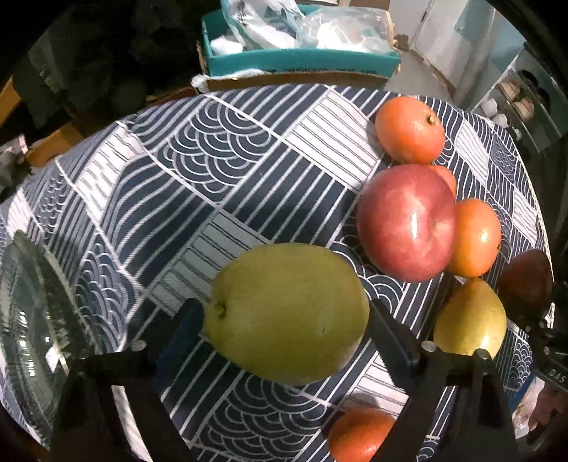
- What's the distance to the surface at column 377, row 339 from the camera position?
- 8.9 centimetres
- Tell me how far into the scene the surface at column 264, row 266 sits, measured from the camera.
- 8.3 centimetres
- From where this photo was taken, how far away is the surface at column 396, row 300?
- 14.5 centimetres
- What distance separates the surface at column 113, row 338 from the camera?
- 9.9 centimetres
